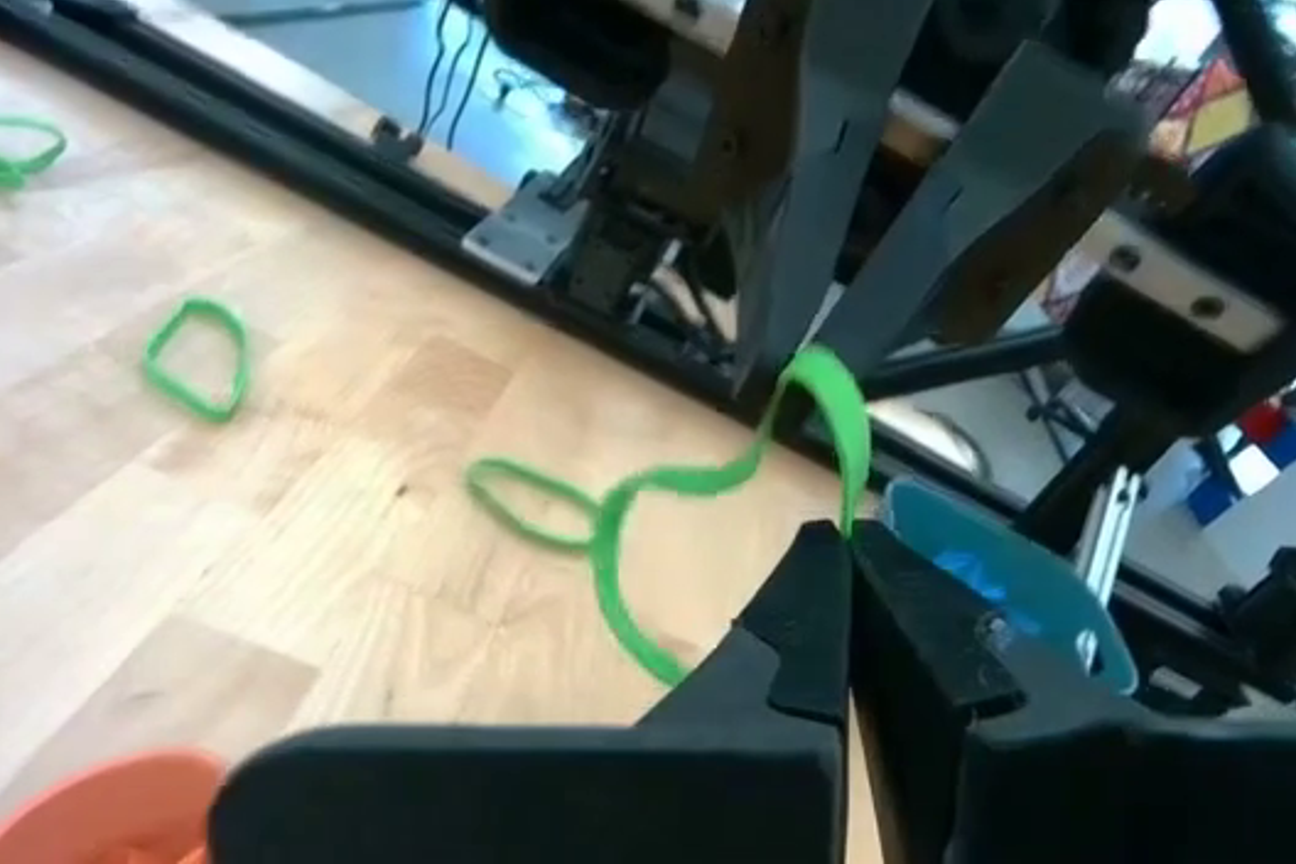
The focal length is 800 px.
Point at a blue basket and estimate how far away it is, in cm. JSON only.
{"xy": [960, 536], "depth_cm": 46.9}
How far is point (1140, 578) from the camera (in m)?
0.64
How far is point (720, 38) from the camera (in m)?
0.15
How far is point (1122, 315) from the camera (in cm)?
18.0
